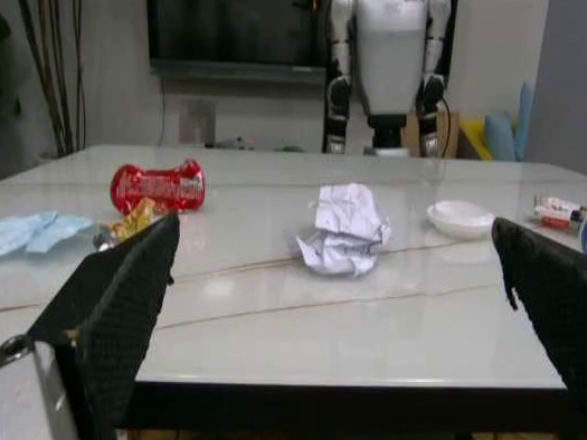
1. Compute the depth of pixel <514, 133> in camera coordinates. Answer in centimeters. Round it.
Roughly 250cm.
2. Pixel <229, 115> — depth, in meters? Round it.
About 2.56m.
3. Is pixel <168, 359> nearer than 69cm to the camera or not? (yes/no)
Yes
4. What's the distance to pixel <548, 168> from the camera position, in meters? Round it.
That's 0.97m.
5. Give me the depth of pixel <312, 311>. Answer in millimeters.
It's roughly 341mm from the lens.
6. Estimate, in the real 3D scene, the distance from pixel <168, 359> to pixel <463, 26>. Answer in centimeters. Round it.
Straight line: 266cm.
